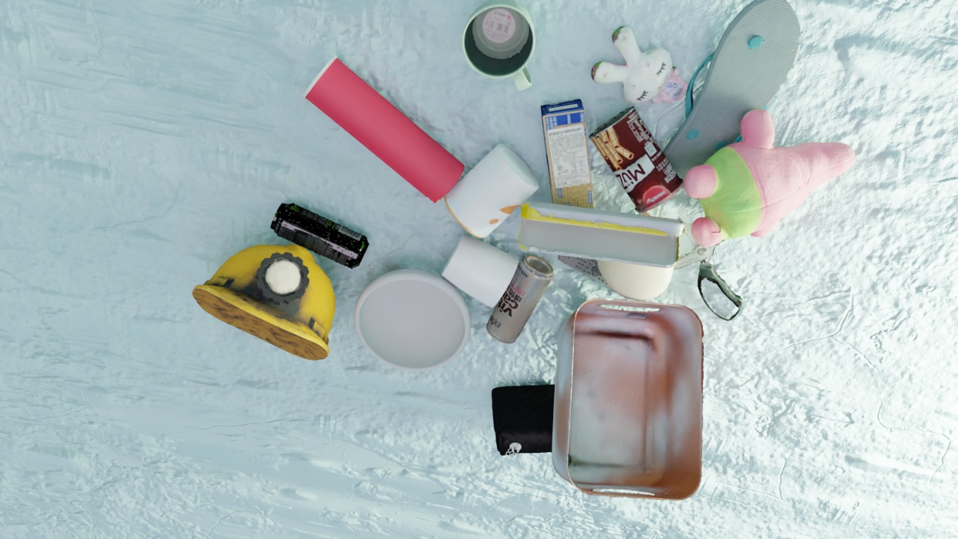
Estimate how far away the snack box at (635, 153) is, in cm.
89.3
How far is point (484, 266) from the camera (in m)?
0.972
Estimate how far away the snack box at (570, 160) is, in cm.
93.3
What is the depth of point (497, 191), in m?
0.893
